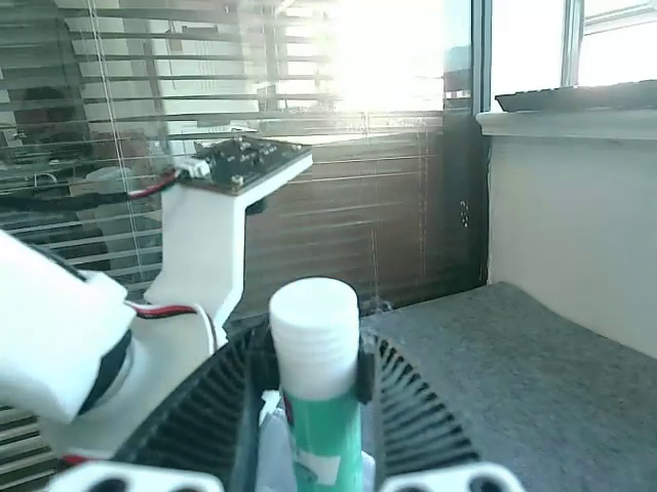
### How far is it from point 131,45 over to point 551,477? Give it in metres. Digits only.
0.612

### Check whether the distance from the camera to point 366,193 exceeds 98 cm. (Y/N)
N

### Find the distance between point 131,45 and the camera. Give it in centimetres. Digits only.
54.3

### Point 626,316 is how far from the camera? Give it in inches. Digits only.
21.0

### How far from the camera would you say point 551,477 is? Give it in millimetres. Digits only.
368

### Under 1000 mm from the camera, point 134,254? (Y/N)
Y

